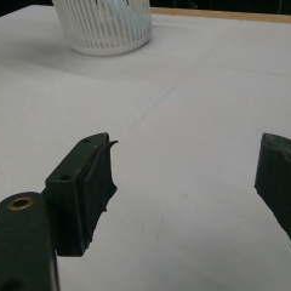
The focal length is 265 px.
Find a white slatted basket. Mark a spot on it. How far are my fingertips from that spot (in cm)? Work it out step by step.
Where the fingertips would meet: pixel (184, 160), depth ≈ 11.2 cm
White slatted basket: pixel (103, 24), depth ≈ 31.1 cm
Forward = object depth − fingertip depth = 31.1 − 11.2 = 19.9 cm
Right of the fingertips ≈ -8.0 cm
Down from the fingertips ≈ -14.9 cm
Straight-line distance = √(forward² + right² + down²) = √(19.9² + (-8.0)² + (-14.9)²) = 26.1 cm
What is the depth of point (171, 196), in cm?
17.2
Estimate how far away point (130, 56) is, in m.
0.340
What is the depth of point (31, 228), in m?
0.059
